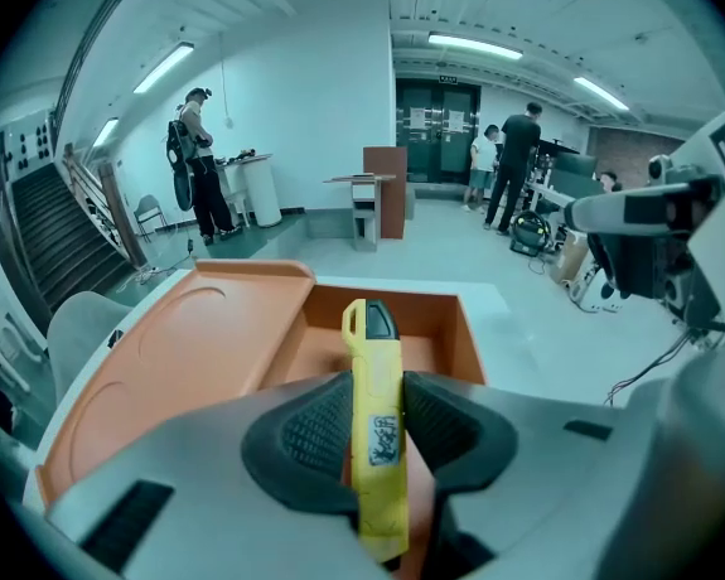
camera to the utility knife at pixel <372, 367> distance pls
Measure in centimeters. 10.1
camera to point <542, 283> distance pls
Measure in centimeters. 141.0
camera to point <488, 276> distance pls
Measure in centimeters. 155.8
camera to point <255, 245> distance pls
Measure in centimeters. 165.6
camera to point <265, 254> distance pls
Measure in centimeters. 164.1
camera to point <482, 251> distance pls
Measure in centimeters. 191.3
